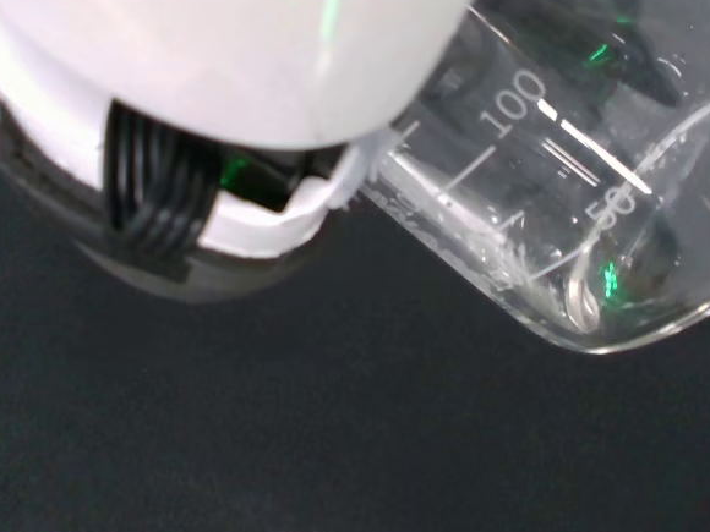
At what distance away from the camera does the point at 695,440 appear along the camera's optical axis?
242mm

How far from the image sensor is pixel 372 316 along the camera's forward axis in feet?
0.801

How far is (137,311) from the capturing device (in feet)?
0.779

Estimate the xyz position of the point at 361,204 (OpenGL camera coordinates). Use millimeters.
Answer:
(2, 21, -254)

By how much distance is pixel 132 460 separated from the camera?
0.225 m

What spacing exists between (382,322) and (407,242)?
0.029 meters

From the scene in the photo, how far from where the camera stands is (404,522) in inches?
8.95

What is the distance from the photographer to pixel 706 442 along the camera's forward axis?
242mm

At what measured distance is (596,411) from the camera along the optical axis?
242mm

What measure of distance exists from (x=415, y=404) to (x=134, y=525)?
9.2cm

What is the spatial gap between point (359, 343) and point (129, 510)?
3.37 inches

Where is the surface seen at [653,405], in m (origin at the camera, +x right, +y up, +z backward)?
(0.096, -0.045, -0.244)

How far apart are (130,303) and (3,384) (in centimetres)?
4.4

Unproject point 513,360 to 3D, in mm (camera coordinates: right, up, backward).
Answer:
(52, -31, -244)

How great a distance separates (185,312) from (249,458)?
5.0 cm

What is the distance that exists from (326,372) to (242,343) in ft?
0.092

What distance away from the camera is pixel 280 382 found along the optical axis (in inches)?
9.27

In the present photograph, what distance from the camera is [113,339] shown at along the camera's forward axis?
234 mm
